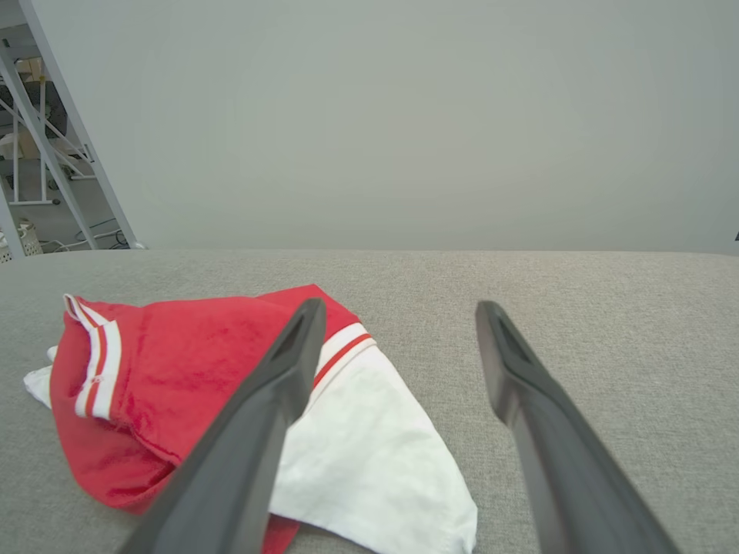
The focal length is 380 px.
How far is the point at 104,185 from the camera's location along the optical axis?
775 mm

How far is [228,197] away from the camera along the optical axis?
72.7 cm

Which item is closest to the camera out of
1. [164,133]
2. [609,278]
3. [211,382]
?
[211,382]

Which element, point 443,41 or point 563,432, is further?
point 443,41

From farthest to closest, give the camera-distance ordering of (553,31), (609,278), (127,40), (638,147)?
1. (127,40)
2. (638,147)
3. (553,31)
4. (609,278)

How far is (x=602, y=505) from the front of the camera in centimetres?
5.4

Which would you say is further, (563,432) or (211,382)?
(211,382)

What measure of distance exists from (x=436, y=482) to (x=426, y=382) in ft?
0.263

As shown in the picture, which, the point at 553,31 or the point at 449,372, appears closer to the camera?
the point at 449,372

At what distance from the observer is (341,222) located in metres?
0.701

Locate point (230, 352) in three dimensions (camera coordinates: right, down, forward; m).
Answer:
(-0.079, 0.043, 0.218)

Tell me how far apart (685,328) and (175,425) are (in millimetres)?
359

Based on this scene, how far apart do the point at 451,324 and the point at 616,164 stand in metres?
0.436

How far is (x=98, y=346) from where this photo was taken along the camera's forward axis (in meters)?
0.221

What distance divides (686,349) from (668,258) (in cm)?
16.8

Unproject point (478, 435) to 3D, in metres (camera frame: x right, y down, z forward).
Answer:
(0.065, 0.094, 0.220)

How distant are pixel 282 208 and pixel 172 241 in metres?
0.286

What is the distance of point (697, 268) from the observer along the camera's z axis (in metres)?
0.360

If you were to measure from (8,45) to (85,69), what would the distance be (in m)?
0.884

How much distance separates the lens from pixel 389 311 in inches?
13.05

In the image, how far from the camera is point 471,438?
21.9cm

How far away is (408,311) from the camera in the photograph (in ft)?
1.078

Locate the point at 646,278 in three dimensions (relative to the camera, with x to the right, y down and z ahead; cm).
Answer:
(26.6, 0.2, 34.5)
